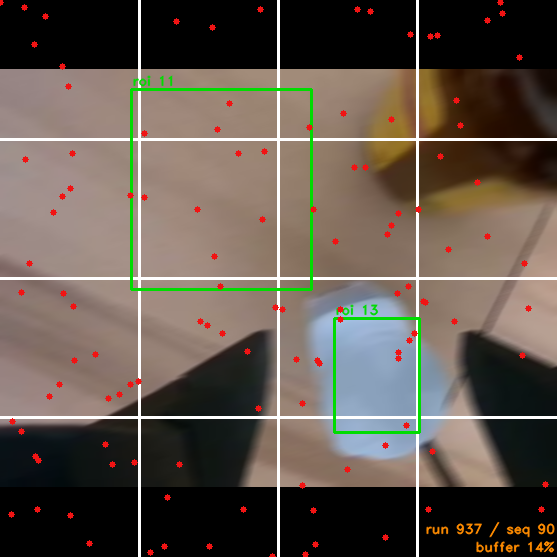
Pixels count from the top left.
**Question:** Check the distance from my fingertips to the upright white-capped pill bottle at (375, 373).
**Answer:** 9 millimetres

